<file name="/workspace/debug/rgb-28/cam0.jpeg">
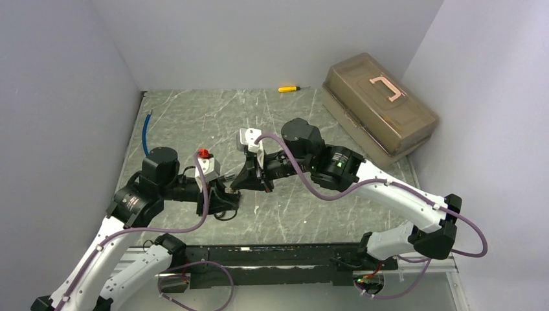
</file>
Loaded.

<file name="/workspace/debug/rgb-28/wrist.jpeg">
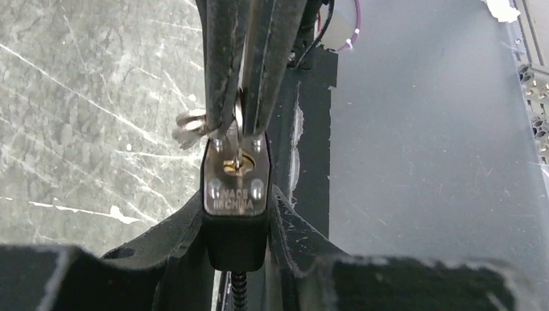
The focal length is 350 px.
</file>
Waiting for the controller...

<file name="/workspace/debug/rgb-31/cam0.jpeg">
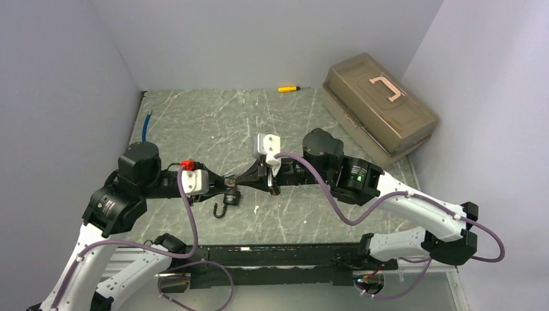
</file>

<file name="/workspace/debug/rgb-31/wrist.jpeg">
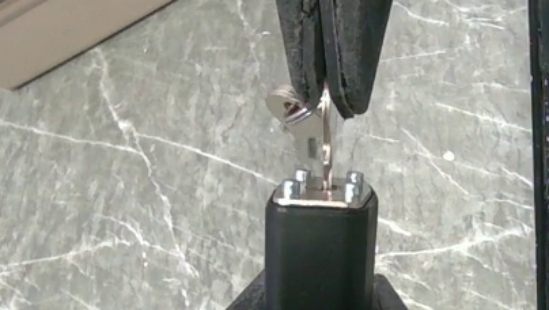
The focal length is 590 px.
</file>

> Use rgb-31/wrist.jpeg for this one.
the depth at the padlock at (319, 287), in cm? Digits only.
9.6
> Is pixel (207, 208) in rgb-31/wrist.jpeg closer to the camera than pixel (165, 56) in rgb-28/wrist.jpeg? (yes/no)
no
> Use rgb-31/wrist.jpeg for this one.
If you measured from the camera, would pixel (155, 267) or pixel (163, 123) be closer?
pixel (155, 267)
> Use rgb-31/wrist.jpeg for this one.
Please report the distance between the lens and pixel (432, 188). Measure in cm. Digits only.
50.5
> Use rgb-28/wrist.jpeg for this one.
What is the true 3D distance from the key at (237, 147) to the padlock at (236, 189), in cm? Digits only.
1.1
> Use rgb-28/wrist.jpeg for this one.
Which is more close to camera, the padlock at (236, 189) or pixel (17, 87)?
padlock at (236, 189)
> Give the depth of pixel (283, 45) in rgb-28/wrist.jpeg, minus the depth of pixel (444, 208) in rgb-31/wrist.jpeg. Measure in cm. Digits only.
-42.3
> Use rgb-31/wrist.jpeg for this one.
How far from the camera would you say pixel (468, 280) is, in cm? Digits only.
45.2
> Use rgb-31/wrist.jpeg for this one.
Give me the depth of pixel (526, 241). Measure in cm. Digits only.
45.0
